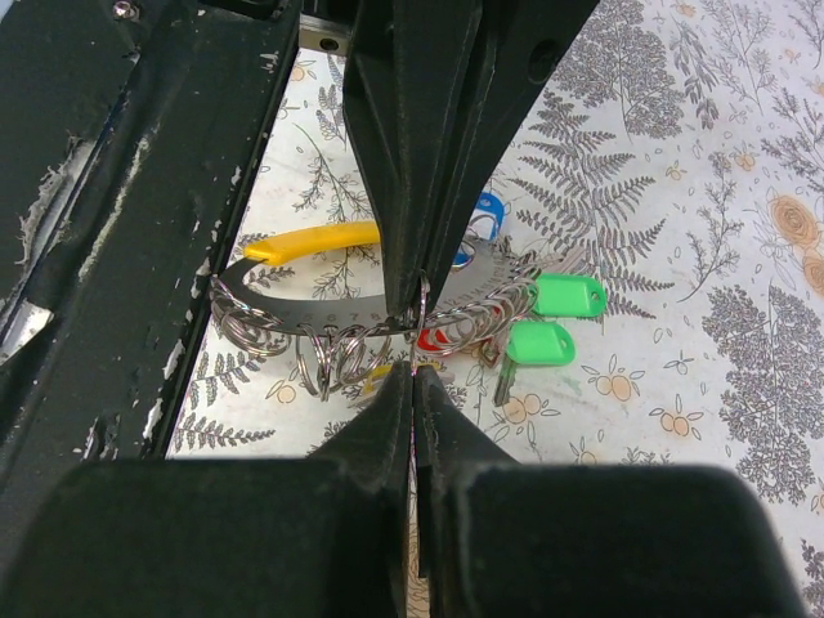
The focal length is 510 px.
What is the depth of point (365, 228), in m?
0.226
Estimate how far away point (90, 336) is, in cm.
19.5
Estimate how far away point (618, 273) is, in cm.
27.6
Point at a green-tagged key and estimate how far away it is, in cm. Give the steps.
Location: (564, 295)
Edge pixels: (569, 316), (572, 276)
Span in pixels = √((572 − 569)² + (316 − 276)²) = 40 px
Physical span ≈ 2.0 cm
Distance = focal length × physical span / span in pixels = 510 × 2.0 / 40 = 25.5 cm
